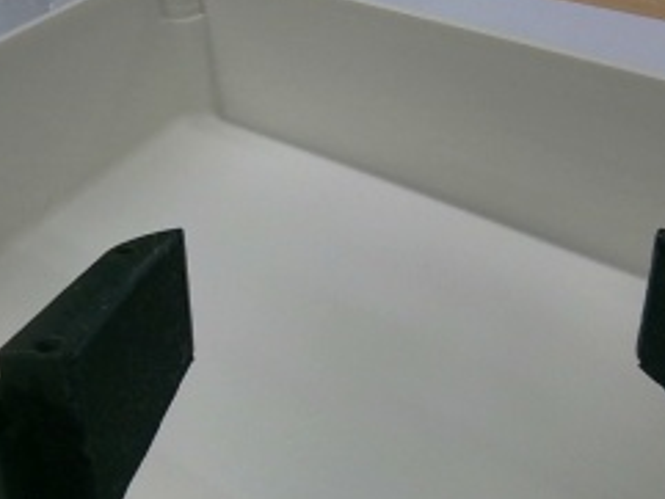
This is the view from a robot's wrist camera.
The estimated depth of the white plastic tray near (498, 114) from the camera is 23.3 centimeters.
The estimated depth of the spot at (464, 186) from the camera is 26.0 centimeters.
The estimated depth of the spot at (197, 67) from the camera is 30.3 centimeters.
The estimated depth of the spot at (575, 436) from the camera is 19.2 centimeters.
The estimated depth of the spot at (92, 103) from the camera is 27.2 centimeters.
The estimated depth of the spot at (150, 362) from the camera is 8.6 centimeters.
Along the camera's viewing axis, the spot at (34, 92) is 24.8 centimeters out.
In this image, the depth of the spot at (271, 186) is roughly 28.4 centimeters.
